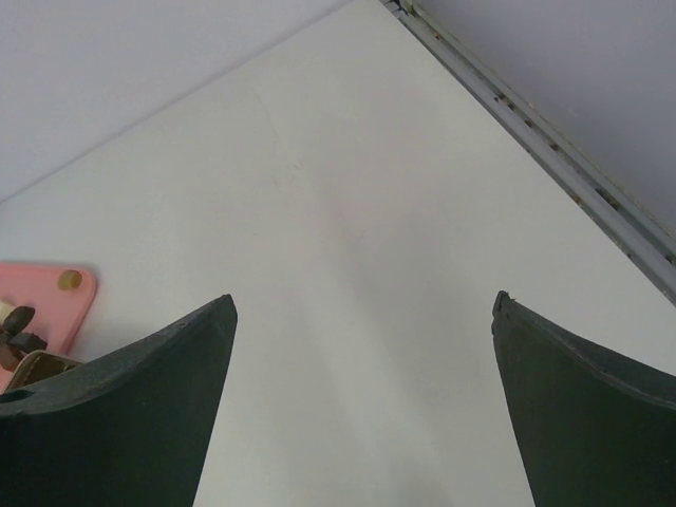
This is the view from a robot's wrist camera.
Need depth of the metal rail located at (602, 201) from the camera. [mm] 423mm
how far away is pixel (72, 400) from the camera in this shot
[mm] 71mm
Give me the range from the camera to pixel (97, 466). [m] 0.075m
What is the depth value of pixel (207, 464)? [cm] 40.2cm
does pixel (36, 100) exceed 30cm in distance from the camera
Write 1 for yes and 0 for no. 1
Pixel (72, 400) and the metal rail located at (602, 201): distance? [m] 0.465m
